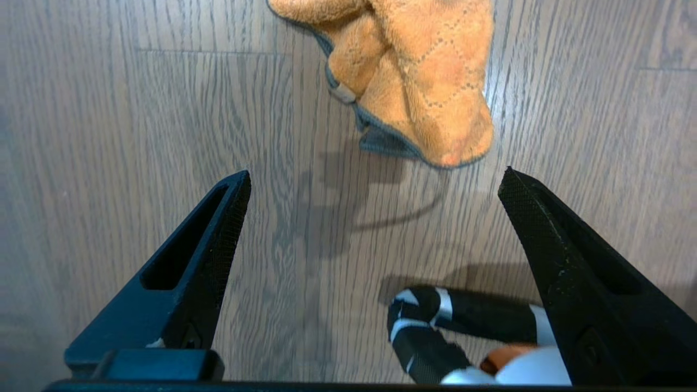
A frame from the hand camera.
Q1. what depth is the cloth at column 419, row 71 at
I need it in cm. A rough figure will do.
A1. 21 cm

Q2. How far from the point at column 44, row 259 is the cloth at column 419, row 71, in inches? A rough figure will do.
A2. 16 in

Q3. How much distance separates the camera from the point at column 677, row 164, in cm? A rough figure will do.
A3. 27 cm

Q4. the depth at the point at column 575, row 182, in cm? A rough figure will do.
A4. 28 cm

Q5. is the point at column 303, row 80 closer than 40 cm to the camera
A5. yep

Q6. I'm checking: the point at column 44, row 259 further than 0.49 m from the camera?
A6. nope

